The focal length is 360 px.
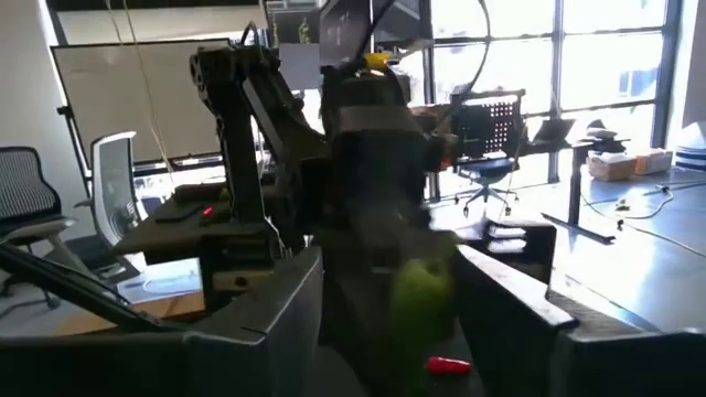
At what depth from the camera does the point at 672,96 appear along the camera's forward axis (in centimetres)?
449.4

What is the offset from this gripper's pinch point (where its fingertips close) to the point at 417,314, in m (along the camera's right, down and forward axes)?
(0.008, 0.019, 0.008)

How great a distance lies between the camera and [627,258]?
254.6 cm

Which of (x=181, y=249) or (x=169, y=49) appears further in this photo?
(x=169, y=49)

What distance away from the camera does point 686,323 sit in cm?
181.7

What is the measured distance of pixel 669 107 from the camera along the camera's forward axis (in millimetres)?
4554

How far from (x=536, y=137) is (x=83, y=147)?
10.576 ft

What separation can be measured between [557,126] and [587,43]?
2260 millimetres

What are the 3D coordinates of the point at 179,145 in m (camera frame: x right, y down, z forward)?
(-1.221, -0.370, 2.419)

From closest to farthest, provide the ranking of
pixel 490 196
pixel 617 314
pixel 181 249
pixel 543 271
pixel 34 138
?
pixel 543 271, pixel 181 249, pixel 617 314, pixel 34 138, pixel 490 196

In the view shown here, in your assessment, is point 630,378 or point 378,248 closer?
point 630,378

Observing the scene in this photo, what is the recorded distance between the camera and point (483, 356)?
8.5cm

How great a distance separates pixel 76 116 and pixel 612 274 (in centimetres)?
361.3

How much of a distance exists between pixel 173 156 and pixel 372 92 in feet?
8.32

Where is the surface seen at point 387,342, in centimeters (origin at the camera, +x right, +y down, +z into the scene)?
(1.0, 4.9, 12.3)

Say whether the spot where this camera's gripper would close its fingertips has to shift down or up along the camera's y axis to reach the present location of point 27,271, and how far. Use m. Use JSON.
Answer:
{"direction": "down", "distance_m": 0.074}

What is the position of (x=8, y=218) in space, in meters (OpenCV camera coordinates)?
(-2.083, 0.114, 2.109)

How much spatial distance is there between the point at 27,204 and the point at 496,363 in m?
3.00

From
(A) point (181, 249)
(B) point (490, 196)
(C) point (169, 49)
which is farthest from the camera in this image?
(B) point (490, 196)

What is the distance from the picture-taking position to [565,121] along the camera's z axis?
2.90 meters

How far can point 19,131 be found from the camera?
96.41 inches

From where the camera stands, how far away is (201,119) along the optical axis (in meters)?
2.41

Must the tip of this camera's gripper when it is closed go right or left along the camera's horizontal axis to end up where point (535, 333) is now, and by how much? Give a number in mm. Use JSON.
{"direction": "right", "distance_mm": 21}

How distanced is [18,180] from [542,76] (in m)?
5.02

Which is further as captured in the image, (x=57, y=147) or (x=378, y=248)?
(x=57, y=147)

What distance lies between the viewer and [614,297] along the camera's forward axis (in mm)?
2097

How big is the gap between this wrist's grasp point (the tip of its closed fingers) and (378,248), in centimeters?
5.7
